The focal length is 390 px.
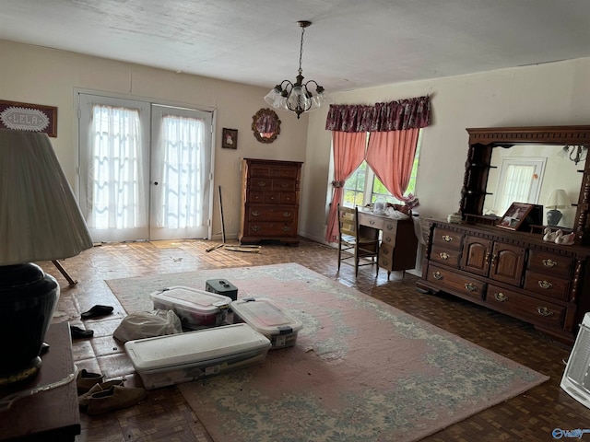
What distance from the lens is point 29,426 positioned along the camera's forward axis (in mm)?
1023

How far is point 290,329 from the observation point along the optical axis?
2.70m

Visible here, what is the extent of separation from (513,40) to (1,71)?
539cm

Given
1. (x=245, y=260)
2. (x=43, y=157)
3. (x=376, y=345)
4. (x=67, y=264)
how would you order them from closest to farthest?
(x=43, y=157), (x=376, y=345), (x=67, y=264), (x=245, y=260)

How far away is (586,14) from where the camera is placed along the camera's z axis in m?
2.59

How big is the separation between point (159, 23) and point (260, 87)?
2.94 meters

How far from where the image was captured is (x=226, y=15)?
124 inches

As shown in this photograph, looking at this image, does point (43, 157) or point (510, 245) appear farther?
point (510, 245)

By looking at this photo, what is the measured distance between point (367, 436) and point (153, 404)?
3.66 feet

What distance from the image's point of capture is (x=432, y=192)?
481 cm

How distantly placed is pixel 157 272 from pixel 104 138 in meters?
2.18

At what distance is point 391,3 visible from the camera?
8.83 feet

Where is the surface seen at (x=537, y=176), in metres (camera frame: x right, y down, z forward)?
(2.33, -0.43, 3.78)

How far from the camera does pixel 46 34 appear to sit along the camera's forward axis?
4.18 meters

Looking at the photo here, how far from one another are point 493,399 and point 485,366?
1.39ft

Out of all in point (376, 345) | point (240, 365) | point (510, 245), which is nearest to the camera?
point (240, 365)

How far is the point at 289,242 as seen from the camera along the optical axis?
20.6ft

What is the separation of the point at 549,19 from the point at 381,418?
113 inches

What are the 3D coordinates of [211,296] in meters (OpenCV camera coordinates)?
(-0.63, 0.58, 2.99)

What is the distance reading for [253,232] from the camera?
6.09m

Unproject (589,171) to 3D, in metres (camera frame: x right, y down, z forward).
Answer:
(2.45, -0.41, 3.27)

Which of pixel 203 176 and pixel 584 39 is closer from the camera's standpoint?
pixel 584 39

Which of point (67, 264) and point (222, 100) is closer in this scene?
point (67, 264)
